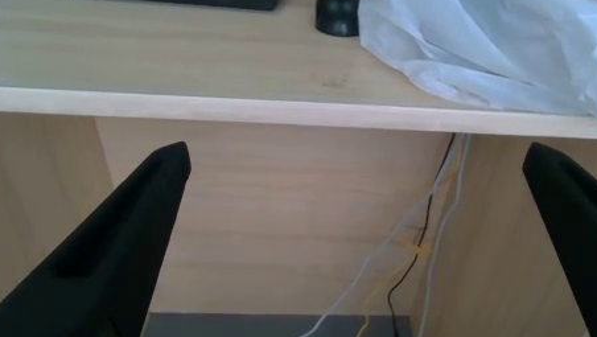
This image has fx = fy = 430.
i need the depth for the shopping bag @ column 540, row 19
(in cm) 24.0 cm.
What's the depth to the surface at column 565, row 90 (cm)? 26.0 cm.
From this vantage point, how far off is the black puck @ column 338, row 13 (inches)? 16.0 in.
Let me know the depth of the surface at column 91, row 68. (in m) 0.329 m.
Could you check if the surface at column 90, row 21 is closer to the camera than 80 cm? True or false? True.
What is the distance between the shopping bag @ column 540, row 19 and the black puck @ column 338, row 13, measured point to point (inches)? 8.0 in.
